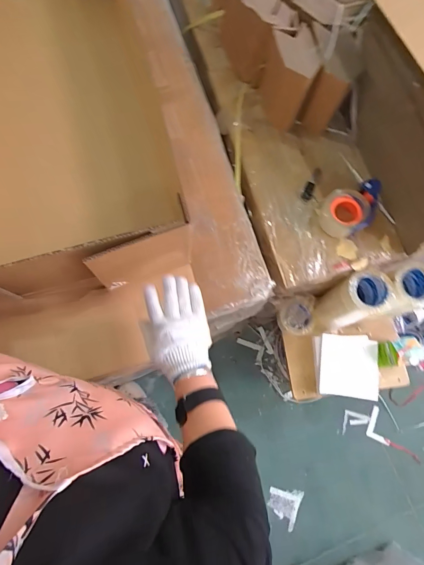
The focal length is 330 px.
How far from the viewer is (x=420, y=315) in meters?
1.152

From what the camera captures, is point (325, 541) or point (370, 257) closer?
point (370, 257)

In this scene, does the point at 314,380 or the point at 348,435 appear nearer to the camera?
the point at 314,380

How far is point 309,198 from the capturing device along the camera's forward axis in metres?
0.839

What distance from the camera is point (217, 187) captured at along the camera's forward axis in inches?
30.63

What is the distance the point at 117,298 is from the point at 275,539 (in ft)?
4.044

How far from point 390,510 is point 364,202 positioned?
4.144 feet

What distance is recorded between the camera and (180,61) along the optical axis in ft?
3.014

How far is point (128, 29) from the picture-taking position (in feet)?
2.937

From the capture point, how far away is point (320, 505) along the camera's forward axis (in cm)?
134.7

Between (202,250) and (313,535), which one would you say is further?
(313,535)

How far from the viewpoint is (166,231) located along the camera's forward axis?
1.790 feet

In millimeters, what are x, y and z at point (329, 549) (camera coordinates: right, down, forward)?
(453, 1033, 1288)

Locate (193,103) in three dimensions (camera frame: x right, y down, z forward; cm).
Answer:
(-5.0, -48.0, 89.2)

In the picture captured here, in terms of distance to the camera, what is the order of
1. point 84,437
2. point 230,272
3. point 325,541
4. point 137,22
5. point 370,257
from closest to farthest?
point 84,437, point 230,272, point 370,257, point 137,22, point 325,541

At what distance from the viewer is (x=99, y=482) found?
0.223 m

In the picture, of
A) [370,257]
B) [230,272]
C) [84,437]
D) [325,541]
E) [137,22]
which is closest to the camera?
[84,437]

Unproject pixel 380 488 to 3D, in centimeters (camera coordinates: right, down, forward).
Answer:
(67.6, 82.7, 133.9)

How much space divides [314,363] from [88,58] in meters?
1.043

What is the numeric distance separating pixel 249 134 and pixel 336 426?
1216mm

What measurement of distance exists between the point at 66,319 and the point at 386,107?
2.789 feet

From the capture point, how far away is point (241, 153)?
0.870 meters

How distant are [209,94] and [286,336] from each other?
0.748 m
